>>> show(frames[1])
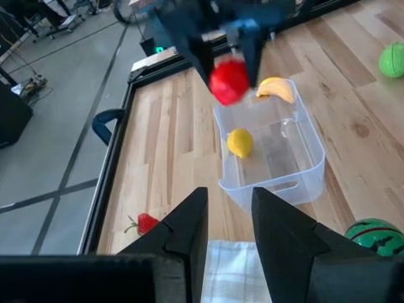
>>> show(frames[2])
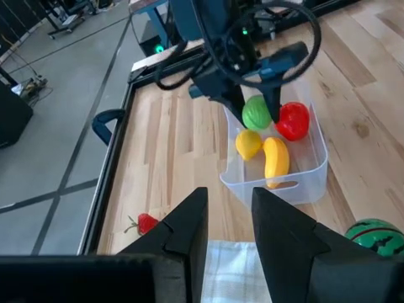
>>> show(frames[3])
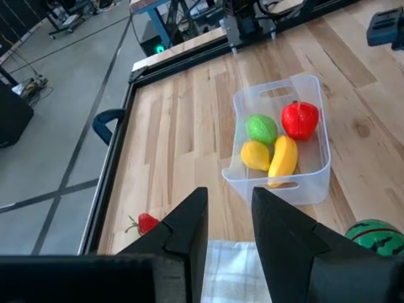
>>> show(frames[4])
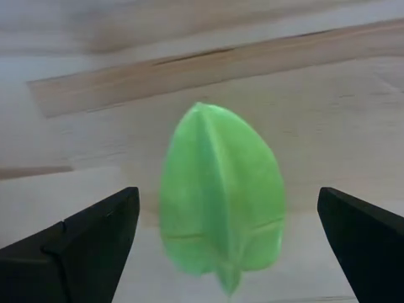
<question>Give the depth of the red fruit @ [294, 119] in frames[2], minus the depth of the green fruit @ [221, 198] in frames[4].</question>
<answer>32.8 cm</answer>
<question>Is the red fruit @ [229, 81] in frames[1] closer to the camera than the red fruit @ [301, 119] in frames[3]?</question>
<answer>yes</answer>
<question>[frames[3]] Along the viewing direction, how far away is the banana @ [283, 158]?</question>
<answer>roughly 39.3 cm</answer>
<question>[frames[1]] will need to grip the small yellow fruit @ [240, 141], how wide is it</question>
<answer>roughly 5.2 cm</answer>
